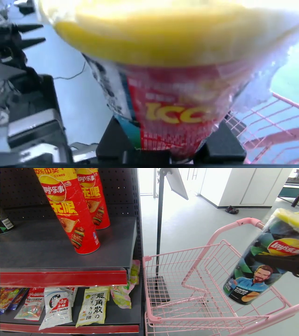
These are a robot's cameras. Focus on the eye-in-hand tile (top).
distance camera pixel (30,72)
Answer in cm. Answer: Its depth is about 54.6 centimetres.
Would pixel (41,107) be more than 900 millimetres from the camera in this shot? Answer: no
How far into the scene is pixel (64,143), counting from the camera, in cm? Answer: Roughly 46.4 centimetres.
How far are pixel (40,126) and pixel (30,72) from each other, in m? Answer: Looks like 0.205 metres.
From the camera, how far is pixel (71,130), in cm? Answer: Around 122.9 centimetres.
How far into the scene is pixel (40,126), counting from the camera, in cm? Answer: 48.0 centimetres, roughly.
